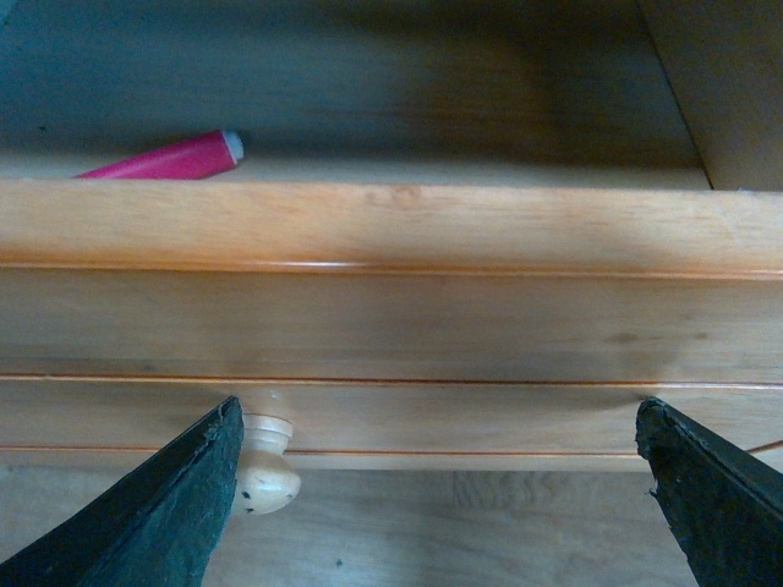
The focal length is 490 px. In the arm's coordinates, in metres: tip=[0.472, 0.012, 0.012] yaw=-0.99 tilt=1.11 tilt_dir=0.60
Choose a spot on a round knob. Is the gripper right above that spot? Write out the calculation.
Round knob: pixel (263, 466)
Spot straight below the gripper: (430, 409)
Gap right in the picture ≈ -0.035 m
Gap up in the picture ≈ -0.010 m
Picture right, in the arm's axes = (cos(yaw), sin(yaw)) = (cos(-0.99), sin(-0.99)) = (0.549, -0.836)
Picture up, in the arm's axes = (-sin(yaw), cos(yaw)) = (0.836, 0.549)
Move = gap right × picture right + gap up × picture up = -0.035 × (0.549, -0.836) + (-0.010) × (0.836, 0.549) = (-0.028, 0.024) m
Target = tip + move = (0.472, 0.012) + (-0.028, 0.024) = (0.444, 0.036) m
Length of the move = √((-0.028)² + 0.024²) = 0.037 m
Lined up (within 0.02 m)? 0.037 ≥ 0.02, so no
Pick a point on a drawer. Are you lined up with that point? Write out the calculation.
Drawer: pixel (393, 306)
Spot straight below the gripper: (430, 409)
Gap right in the picture ≈ -0.008 m
Gap up in the picture ≈ -0.001 m
Picture right, in the arm's axes = (cos(yaw), sin(yaw)) = (cos(-0.99), sin(-0.99)) = (0.549, -0.836)
Picture up, in the arm's axes = (-sin(yaw), cos(yaw)) = (0.836, 0.549)
Move = gap right × picture right + gap up × picture up = -0.008 × (0.549, -0.836) + (-0.001) × (0.836, 0.549) = (-0.005, 0.006) m
Target = tip + move = (0.472, 0.012) + (-0.005, 0.006) = (0.467, 0.018) m
Length of the move = √((-0.005)² + 0.006²) = 0.008 m
Lined up (within 0.02 m)? 0.008 < 0.02, so yes
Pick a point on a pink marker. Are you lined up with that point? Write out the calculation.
Pink marker: pixel (166, 158)
Spot straight below the gripper: (430, 409)
Gap right in the picture ≈ -0.101 m
Gap up in the picture ≈ 0.118 m
Picture right, in the arm's axes = (cos(yaw), sin(yaw)) = (cos(-0.99), sin(-0.99)) = (0.549, -0.836)
Picture up, in the arm's axes = (-sin(yaw), cos(yaw)) = (0.836, 0.549)
Move = gap right × picture right + gap up × picture up = -0.101 × (0.549, -0.836) + 0.118 × (0.836, 0.549) = (0.043, 0.149) m
Target = tip + move = (0.472, 0.012) + (0.043, 0.149) = (0.515, 0.161) m
Length of the move = √(0.043² + 0.149²) = 0.155 m
Lined up (within 0.02 m)? 0.155 ≥ 0.02, so no
